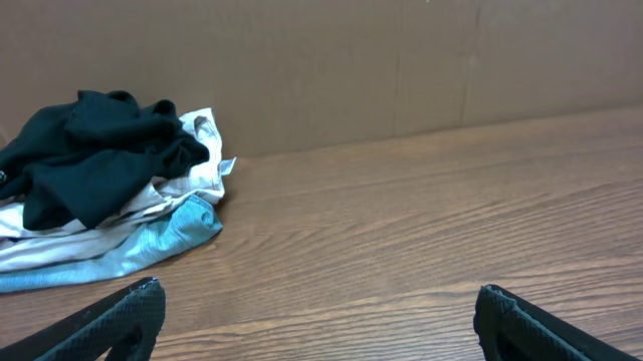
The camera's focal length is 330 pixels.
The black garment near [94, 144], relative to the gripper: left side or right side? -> Left!
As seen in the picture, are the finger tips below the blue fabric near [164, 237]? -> Yes.
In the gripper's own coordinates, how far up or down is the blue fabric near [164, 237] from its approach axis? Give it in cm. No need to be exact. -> Move 14 cm down.
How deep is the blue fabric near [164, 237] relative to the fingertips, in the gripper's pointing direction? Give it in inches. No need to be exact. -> Something like 9 in.
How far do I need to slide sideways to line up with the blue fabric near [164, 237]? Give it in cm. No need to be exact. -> My estimate is 18 cm left.
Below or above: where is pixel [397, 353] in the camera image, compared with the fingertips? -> Pixel [397, 353] appears below the fingertips in the camera image.
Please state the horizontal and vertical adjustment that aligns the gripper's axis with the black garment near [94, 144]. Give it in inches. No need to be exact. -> Go 10 in left and 2 in down.
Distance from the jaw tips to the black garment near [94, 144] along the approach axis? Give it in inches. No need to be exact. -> Looks like 10 in.
